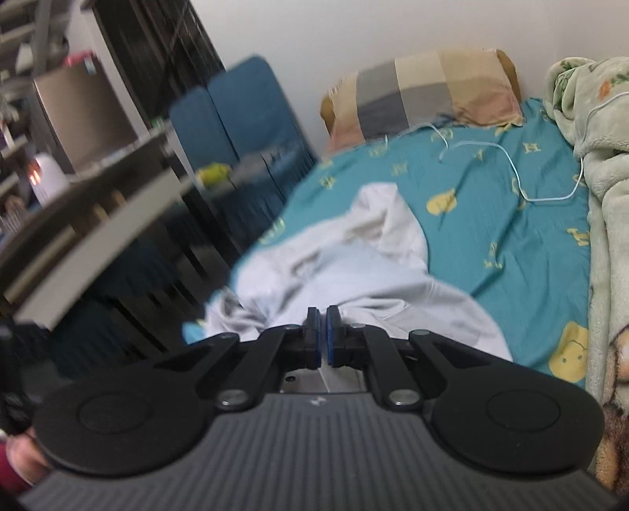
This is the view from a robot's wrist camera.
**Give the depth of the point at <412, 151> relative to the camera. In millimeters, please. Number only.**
755

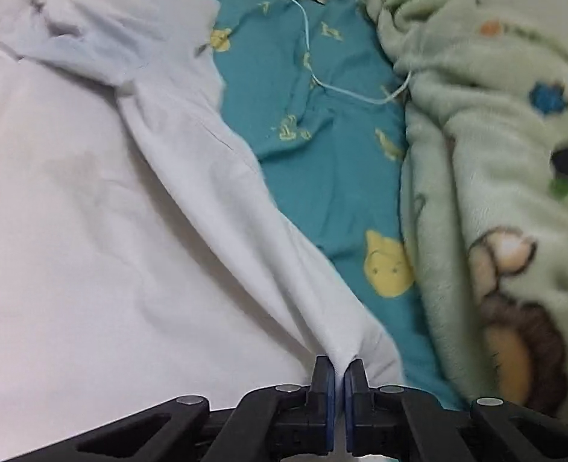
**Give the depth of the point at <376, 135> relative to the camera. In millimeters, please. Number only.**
571

